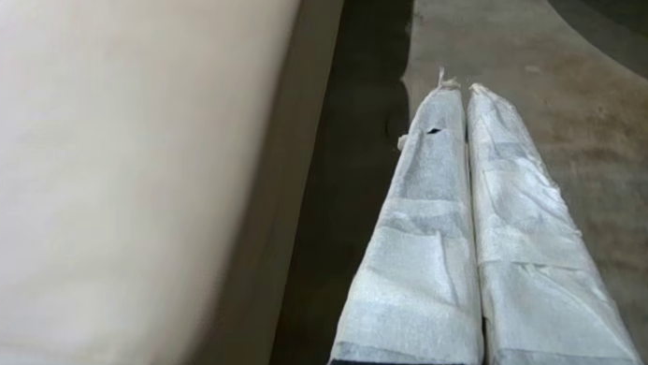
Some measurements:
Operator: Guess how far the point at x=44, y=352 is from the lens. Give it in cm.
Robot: around 35.3 centimetres
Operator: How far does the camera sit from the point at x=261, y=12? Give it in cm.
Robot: around 55.0 centimetres
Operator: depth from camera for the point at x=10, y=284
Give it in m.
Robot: around 0.381 metres
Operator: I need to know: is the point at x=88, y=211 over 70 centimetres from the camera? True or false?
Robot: false
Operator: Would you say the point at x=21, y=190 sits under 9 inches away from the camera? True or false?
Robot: false
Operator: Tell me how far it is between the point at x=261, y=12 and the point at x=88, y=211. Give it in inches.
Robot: around 9.4 inches
